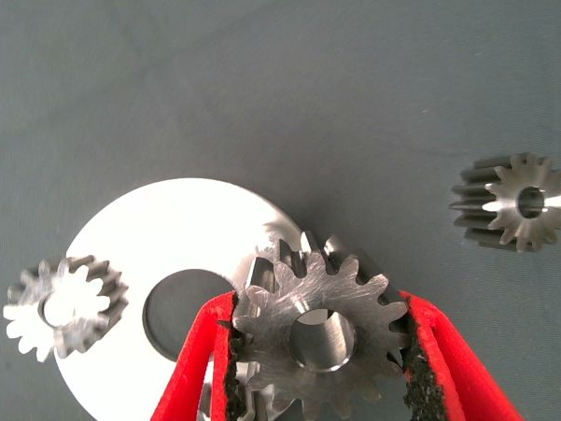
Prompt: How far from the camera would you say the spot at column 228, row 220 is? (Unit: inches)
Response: 7.3 inches

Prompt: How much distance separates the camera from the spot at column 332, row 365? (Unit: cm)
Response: 8.4 centimetres

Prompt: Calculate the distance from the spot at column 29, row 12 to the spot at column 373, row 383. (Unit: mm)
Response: 223 millimetres

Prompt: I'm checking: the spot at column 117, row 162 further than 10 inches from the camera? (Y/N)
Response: N

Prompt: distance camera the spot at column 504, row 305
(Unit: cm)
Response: 21.5 centimetres

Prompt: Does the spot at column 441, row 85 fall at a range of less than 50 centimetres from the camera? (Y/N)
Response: Y

